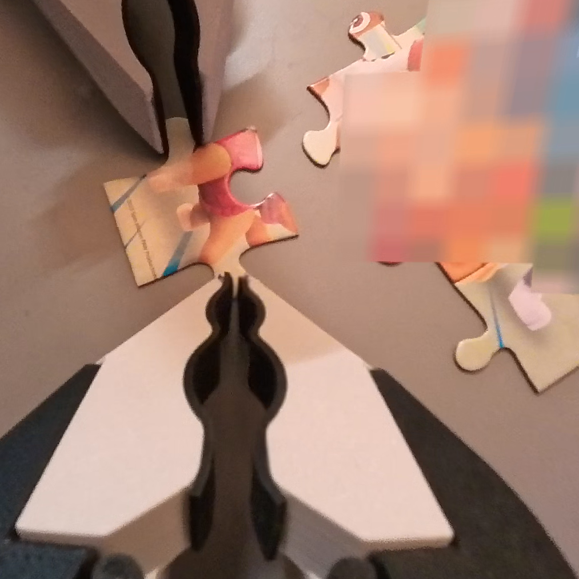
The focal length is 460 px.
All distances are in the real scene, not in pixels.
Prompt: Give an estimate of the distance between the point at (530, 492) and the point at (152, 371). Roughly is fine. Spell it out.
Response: Thirteen centimetres.

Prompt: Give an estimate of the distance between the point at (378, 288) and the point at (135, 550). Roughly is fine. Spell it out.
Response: Twelve centimetres.

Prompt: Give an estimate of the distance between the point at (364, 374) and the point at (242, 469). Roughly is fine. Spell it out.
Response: Seven centimetres.

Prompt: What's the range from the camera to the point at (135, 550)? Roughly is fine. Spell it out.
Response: Six centimetres.

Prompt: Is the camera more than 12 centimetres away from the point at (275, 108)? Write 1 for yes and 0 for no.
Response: 1

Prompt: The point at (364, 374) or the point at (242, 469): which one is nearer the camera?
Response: The point at (364, 374).

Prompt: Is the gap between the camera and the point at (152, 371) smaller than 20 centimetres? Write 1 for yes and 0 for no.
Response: 1

